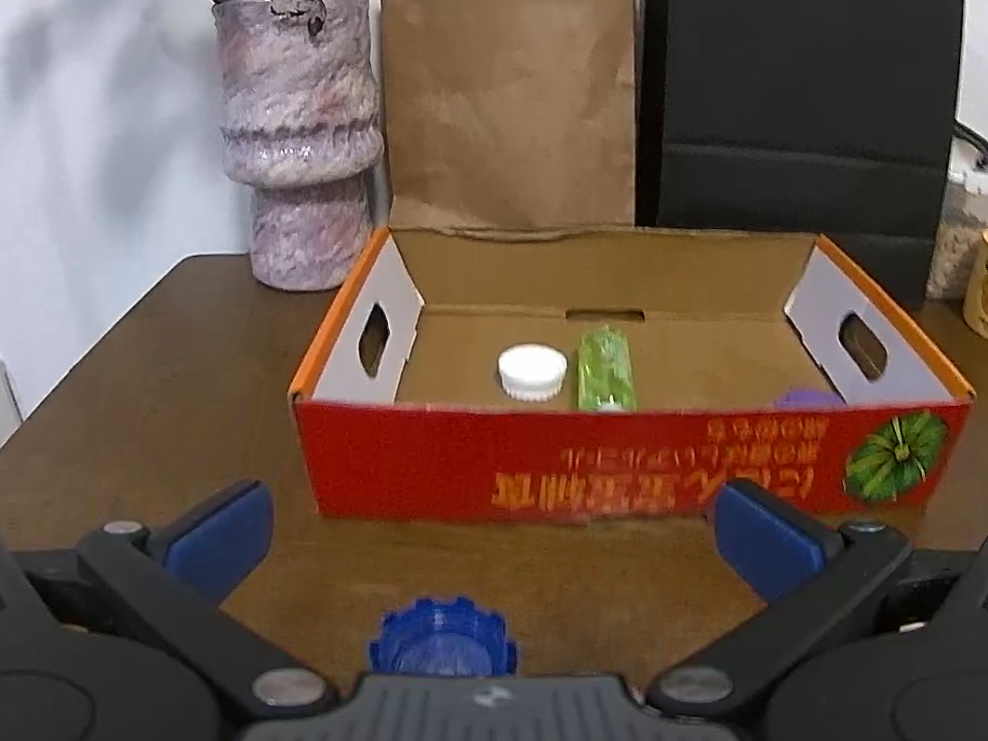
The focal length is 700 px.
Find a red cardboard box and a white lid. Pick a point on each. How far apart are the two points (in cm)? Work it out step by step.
Red cardboard box: pixel (592, 464), depth ≈ 30.0 cm
White lid: pixel (528, 370), depth ≈ 41.8 cm
Gap across the image ≈ 3.9 cm
Depth gap = 41.8 - 30.0 = 11.8 cm
Straight-line distance = √(gap across the image² + depth gap²) = √(3.9² + 11.8²) = 12.4 cm
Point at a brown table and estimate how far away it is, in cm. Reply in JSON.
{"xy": [126, 398], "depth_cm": 41.4}
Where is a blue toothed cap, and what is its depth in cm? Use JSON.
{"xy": [443, 640], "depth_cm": 24.0}
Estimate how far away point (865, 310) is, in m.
0.402
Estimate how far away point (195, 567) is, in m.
0.103
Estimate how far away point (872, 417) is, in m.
0.285
